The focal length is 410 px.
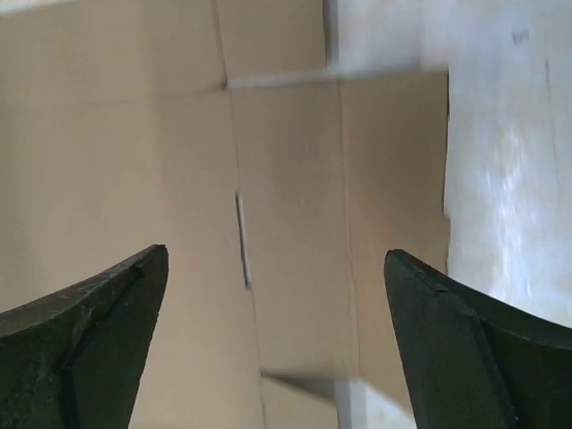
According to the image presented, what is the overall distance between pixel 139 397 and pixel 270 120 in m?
0.233

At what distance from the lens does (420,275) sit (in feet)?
0.380

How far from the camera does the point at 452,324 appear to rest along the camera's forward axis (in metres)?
0.094

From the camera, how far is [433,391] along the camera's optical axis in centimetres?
10.5

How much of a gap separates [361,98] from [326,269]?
9.7 cm

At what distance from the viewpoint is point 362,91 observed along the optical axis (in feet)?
0.671

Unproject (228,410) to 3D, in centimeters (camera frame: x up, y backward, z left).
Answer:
(-13.9, -28.7, 4.1)

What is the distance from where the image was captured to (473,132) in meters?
0.196

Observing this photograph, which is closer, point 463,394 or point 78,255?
point 463,394

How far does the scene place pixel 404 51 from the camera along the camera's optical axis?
0.636ft

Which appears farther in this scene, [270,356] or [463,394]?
[270,356]

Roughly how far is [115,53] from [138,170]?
0.070m

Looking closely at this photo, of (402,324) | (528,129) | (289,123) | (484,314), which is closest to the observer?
(484,314)

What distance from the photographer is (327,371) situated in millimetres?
256

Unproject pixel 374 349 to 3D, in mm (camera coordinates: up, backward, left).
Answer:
(-80, -243, -53)

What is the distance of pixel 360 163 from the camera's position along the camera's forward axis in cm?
21.5

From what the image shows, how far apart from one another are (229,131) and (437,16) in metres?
0.120

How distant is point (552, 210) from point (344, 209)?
0.331ft

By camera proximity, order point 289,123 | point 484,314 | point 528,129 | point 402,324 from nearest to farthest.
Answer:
point 484,314 < point 402,324 < point 528,129 < point 289,123

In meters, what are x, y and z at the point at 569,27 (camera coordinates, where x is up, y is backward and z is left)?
(0.082, -0.174, -0.124)

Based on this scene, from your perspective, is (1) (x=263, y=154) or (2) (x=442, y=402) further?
(1) (x=263, y=154)

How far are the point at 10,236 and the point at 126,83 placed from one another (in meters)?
0.158

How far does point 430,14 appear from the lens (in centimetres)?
18.7
